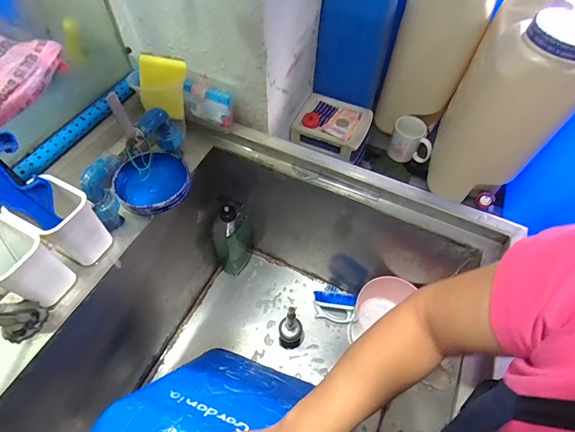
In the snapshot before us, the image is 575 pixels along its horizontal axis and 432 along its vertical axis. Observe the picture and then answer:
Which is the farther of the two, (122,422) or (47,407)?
(47,407)

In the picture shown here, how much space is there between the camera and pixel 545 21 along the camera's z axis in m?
0.579

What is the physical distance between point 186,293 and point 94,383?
273 millimetres

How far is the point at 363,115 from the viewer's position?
32.35 inches

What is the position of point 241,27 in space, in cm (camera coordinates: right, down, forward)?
(-6.8, -28.3, 51.6)

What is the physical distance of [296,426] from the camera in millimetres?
359

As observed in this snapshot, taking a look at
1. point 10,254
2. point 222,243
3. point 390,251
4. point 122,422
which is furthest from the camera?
point 222,243

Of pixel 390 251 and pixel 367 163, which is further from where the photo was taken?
pixel 367 163

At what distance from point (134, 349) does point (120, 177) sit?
0.528 m

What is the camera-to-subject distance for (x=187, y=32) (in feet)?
1.868

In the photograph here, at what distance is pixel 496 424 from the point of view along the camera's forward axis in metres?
0.232

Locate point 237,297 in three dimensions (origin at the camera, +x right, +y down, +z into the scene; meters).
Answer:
(-0.131, 0.217, 0.922)

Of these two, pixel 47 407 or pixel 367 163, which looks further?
pixel 367 163

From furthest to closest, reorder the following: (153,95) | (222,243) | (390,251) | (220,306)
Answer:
(220,306)
(222,243)
(390,251)
(153,95)

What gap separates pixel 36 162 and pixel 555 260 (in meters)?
0.637

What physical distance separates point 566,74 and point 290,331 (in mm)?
706

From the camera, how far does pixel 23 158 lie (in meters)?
0.525

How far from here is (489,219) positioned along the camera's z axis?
54.7 centimetres

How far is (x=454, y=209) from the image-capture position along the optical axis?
1.823 feet

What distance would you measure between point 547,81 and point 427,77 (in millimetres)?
587

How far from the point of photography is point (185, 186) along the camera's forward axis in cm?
58.6

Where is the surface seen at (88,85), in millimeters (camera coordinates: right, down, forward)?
(-324, -213, 570)

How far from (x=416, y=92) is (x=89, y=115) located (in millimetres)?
1030
